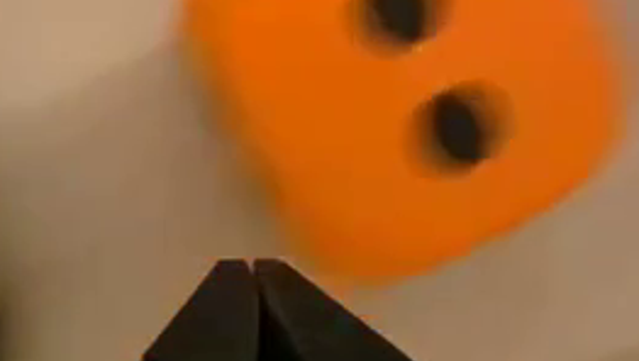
Tell me how far into the scene the spot at pixel [435, 28] sits, measured from the camera. (Unit: centimetres) A rough figure will do.
About 16 centimeters

Tell me how far into the scene the spot at pixel [528, 132] sits, measured from the camera. (Unit: centimetres) A rough figure will do.
About 17 centimeters

Tell me how far into the scene the spot at pixel [74, 113] sits, measured from the camera. (Unit: centimetres) A rough figure will do.
About 23 centimeters

